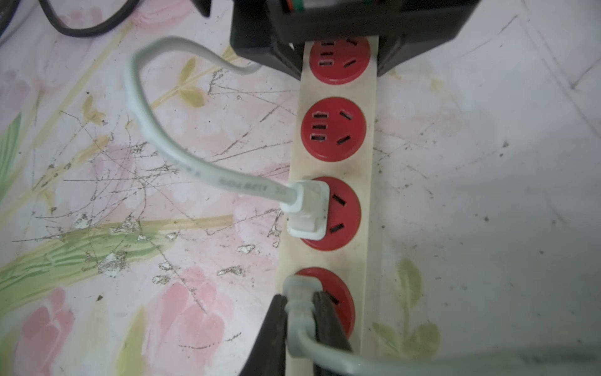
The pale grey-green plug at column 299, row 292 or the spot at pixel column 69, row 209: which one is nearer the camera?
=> the pale grey-green plug at column 299, row 292
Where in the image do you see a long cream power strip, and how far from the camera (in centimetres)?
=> column 335, row 169, 12.1 cm
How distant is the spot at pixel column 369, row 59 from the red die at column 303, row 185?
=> I can't tell, because I don't see any red die.
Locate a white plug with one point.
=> column 309, row 208
